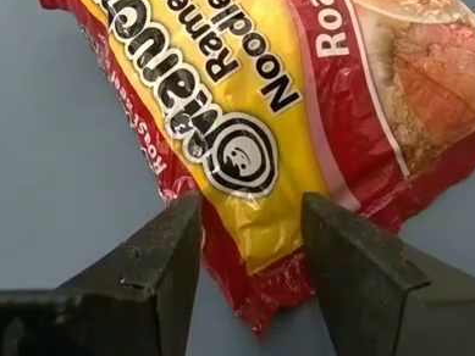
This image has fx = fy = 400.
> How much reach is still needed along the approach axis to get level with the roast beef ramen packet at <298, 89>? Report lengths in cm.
0.6 centimeters
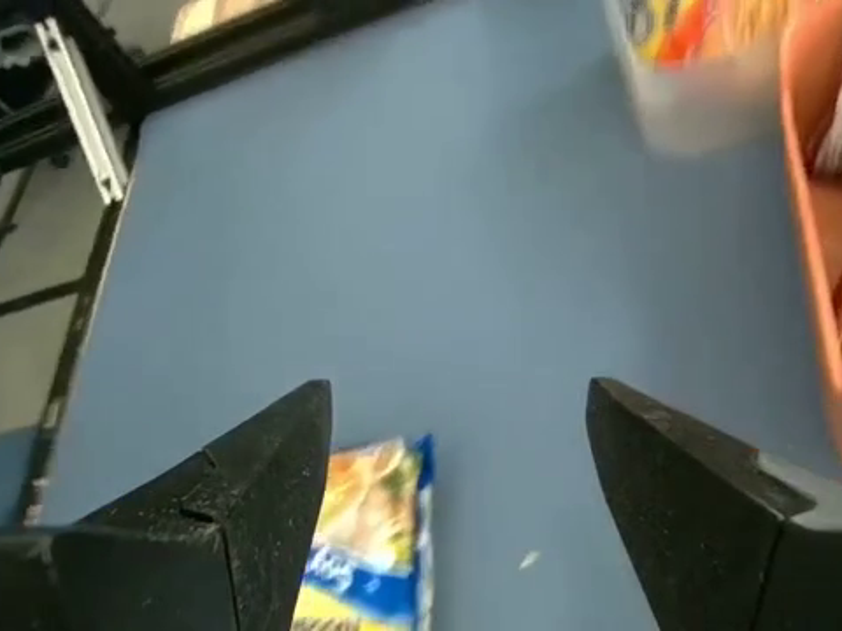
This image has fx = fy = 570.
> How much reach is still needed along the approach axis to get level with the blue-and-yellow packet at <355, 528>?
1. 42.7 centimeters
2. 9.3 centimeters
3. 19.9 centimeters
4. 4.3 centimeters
2. 9.3 centimeters
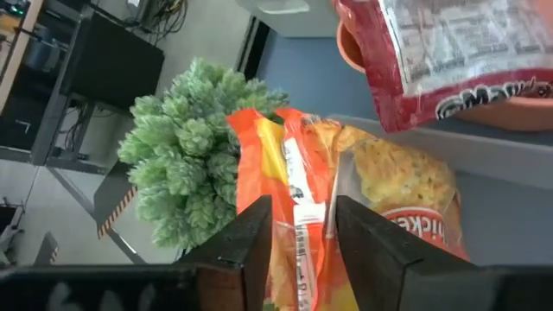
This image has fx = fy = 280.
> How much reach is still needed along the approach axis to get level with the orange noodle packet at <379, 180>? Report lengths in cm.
1.7 centimeters
